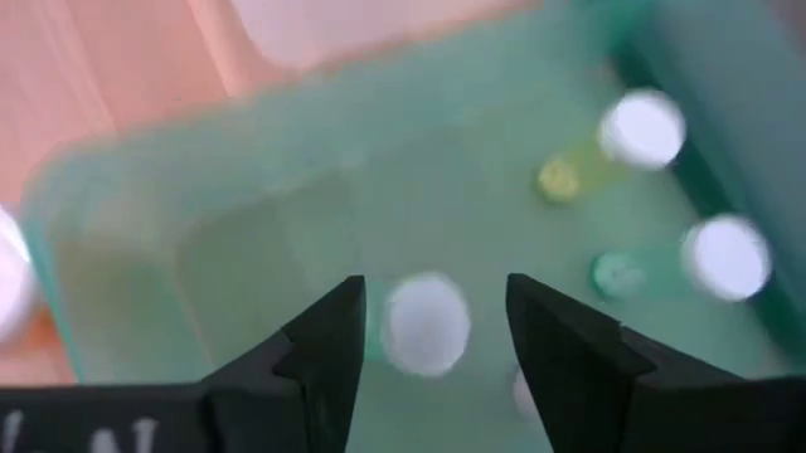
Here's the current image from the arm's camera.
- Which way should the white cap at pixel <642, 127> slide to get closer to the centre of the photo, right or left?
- left
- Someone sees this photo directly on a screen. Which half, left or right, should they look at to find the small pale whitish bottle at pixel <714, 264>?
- right
